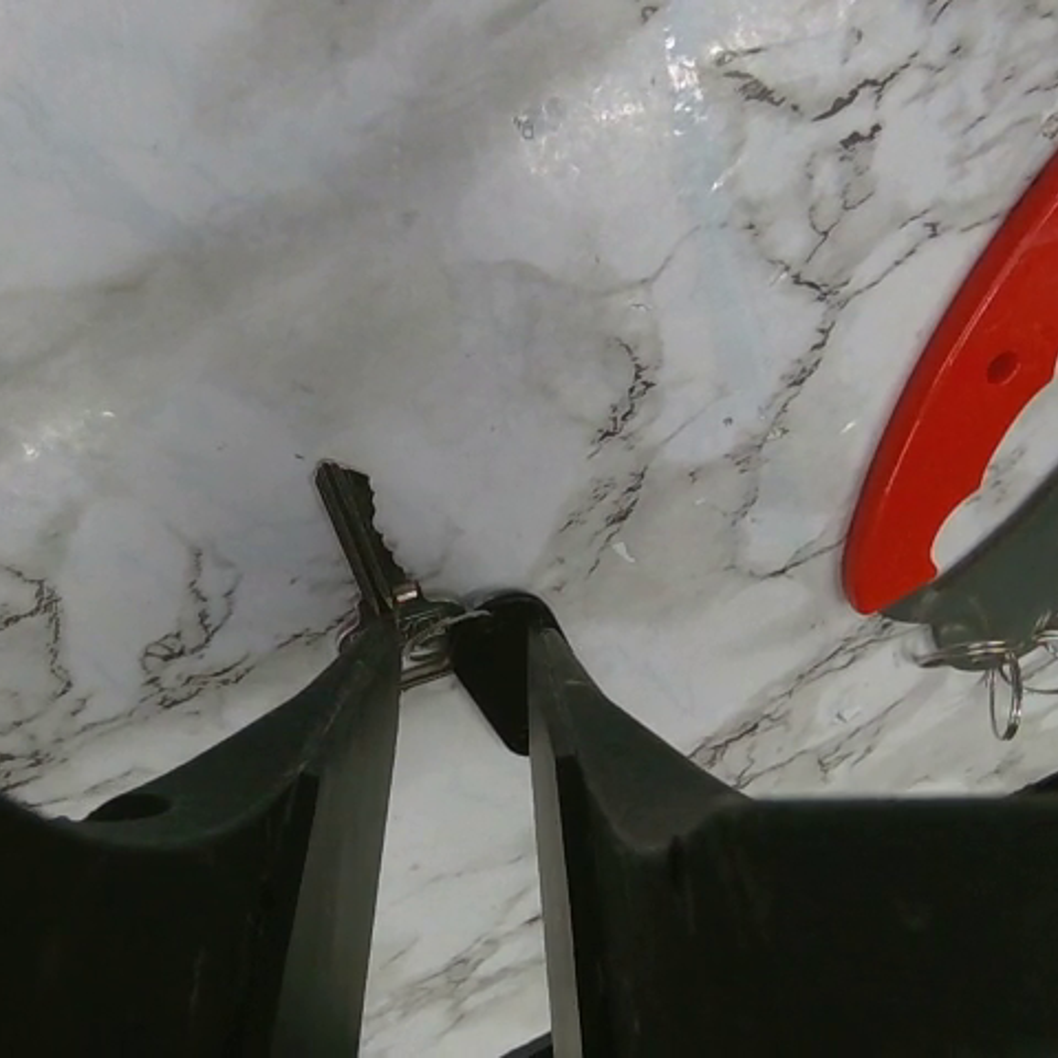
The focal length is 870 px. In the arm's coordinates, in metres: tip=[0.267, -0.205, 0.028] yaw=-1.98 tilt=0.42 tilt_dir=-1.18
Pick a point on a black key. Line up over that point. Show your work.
Black key: at (364, 541)
Where the gripper would land: (446, 611)
Offset right in the picture ~ -0.013 m
Offset up in the picture ~ 0.017 m
Picture right, in the arm's axes = (cos(yaw), sin(yaw)) = (cos(-1.98), sin(-1.98)) = (-0.398, -0.917)
Picture up, in the arm's axes = (-sin(yaw), cos(yaw)) = (0.917, -0.398)
Move = offset right * picture right + offset up * picture up = -0.013 * (-0.398, -0.917) + 0.017 * (0.917, -0.398) = (0.021, 0.005) m
New position = tip + move = (0.267, -0.205) + (0.021, 0.005) = (0.288, -0.200) m
Length of the move = sqrt(0.021**2 + 0.005**2) = 0.022 m
Lined up already (within 0.02 m)? 0.022 >= 0.02, so no
